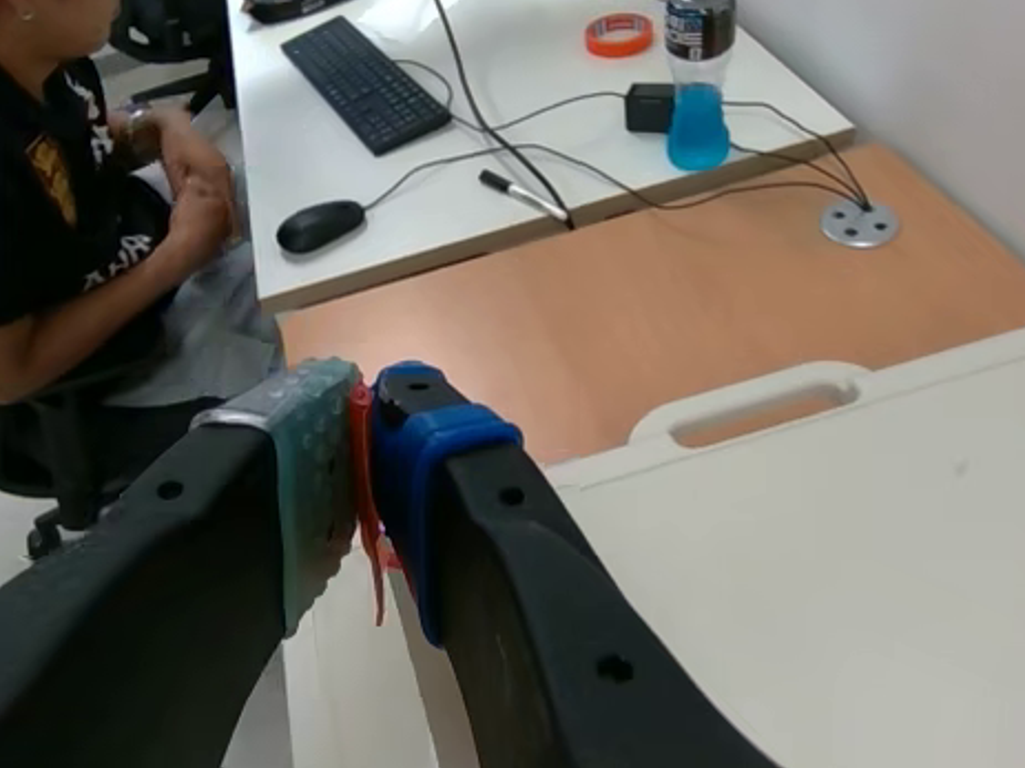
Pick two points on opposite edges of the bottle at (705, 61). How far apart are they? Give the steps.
Physical span ≈ 5.9 cm
Endpoints: (671, 61), (729, 61)
Span in pixels = 729 - 671 = 58 px
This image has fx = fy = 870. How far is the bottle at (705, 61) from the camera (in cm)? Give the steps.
Distance = focal length · physical span / span in pixels = 870 · 5.9 / 58 = 88.5 cm
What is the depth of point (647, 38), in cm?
115.8
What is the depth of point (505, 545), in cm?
8.0
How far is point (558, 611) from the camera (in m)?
0.071
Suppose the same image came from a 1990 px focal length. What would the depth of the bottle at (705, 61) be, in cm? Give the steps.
Distance = focal length · physical span / span in pixels = 1990 · 5.9 / 58 = 202.4 cm
